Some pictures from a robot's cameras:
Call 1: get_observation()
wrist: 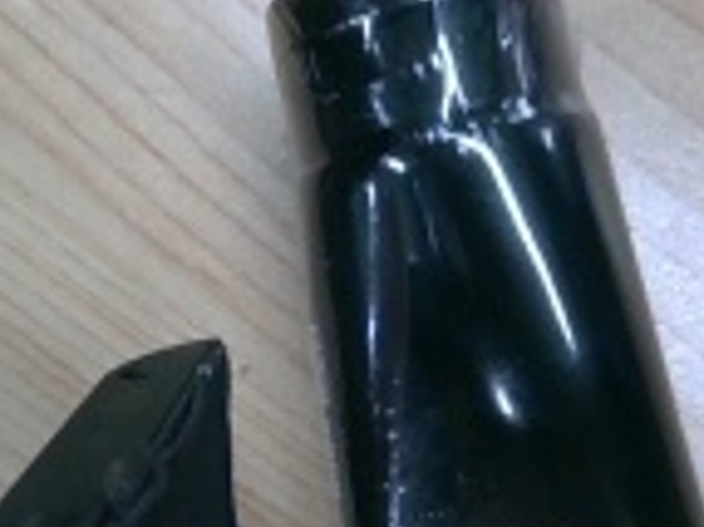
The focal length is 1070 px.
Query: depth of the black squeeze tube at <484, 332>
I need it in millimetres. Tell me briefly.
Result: 127 millimetres, roughly.
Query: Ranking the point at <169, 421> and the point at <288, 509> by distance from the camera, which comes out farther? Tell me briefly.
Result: The point at <288, 509> is more distant.
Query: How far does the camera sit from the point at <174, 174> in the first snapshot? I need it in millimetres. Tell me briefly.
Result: It's roughly 166 millimetres from the lens.
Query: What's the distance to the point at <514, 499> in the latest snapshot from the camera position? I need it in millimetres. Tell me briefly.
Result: Somewhere near 125 millimetres.
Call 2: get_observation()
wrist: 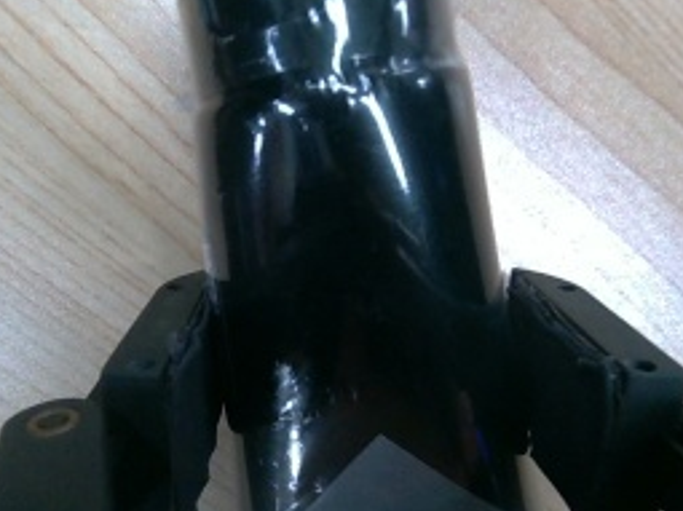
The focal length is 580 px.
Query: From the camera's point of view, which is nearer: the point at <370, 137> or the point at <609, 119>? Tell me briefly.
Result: The point at <370, 137> is in front.
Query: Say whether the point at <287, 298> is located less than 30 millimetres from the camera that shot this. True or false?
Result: False.
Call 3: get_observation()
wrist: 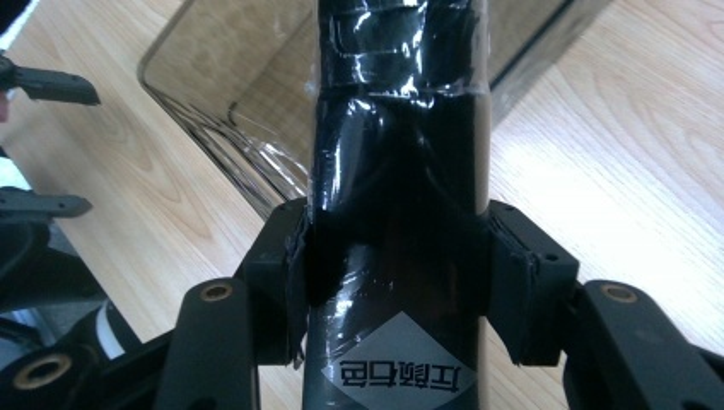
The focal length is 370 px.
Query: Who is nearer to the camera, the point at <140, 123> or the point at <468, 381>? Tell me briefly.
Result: The point at <468, 381> is the nearer one.
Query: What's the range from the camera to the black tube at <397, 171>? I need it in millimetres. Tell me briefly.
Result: The depth is 77 millimetres.
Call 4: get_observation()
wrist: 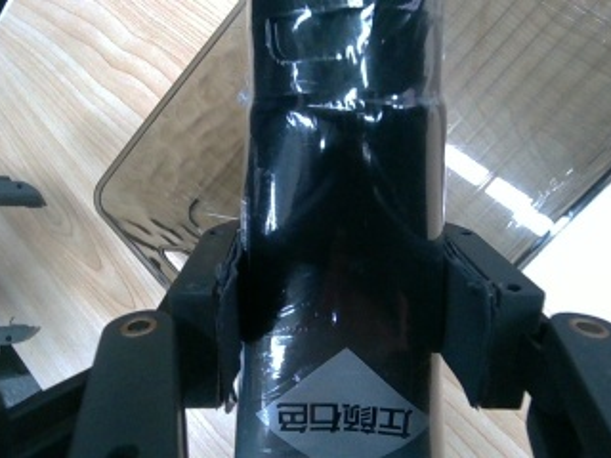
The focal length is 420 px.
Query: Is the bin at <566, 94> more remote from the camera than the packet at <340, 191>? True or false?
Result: True.
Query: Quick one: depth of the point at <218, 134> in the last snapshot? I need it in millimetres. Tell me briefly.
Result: Roughly 235 millimetres.
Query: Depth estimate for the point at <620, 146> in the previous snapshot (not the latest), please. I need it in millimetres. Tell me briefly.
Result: Estimated at 196 millimetres.
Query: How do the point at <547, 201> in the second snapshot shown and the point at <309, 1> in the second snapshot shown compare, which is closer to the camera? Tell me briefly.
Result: It looks like the point at <309, 1> in the second snapshot shown is nearer.
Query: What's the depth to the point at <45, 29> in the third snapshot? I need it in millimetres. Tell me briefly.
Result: 339 millimetres.
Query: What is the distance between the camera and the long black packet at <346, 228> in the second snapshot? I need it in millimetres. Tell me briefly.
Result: Looks like 73 millimetres.
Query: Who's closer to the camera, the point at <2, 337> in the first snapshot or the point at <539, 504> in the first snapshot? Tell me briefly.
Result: The point at <539, 504> in the first snapshot, by the look of it.
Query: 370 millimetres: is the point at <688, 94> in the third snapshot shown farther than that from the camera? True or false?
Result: False.
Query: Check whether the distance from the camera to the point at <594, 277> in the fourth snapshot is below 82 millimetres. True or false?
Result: False.
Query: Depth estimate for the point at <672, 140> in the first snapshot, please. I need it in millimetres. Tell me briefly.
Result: The depth is 158 millimetres.
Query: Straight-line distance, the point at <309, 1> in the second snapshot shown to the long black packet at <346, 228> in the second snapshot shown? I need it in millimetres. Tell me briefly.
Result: It's about 28 millimetres.
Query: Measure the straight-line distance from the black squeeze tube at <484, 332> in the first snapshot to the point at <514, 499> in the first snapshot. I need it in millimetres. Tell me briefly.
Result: Close to 20 millimetres.
